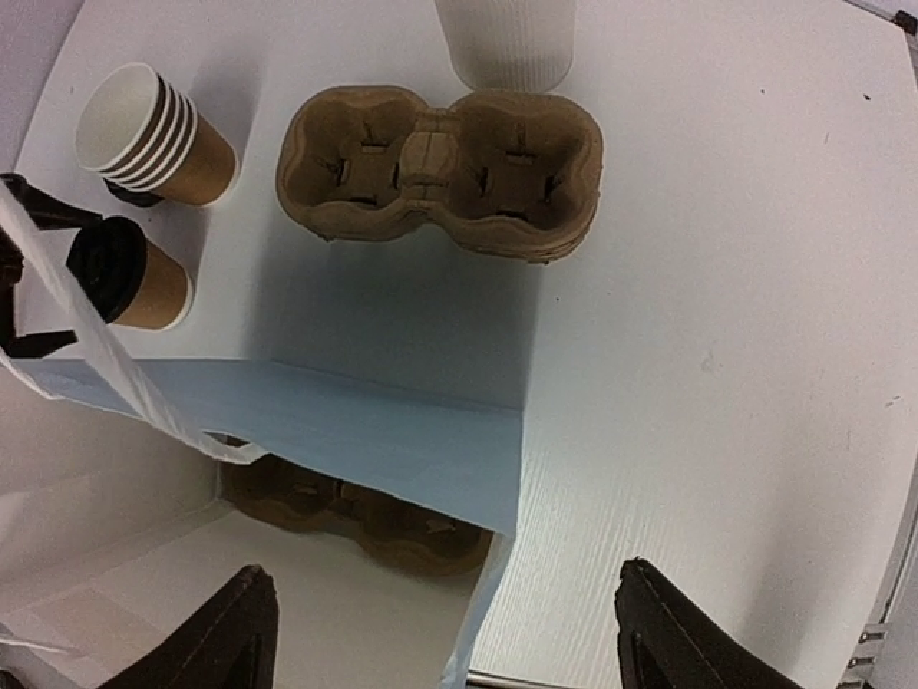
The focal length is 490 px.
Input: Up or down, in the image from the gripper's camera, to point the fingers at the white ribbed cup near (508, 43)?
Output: It has to go up to point at the white ribbed cup near (508, 43).
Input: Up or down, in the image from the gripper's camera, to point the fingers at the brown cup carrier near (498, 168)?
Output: It has to go up to point at the brown cup carrier near (498, 168).
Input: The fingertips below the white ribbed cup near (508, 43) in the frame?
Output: Yes.
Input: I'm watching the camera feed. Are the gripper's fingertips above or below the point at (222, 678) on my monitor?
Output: In the picture, the gripper's fingertips are above the point at (222, 678).
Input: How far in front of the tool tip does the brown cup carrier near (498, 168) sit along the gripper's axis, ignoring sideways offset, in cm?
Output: 28.5 cm forward.
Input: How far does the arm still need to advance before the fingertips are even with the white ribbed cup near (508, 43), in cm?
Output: That'd be 29.7 cm.
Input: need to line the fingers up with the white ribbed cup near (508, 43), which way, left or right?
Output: I'd say right.
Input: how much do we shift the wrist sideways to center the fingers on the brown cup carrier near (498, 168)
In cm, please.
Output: Just about 3.8 cm to the right.
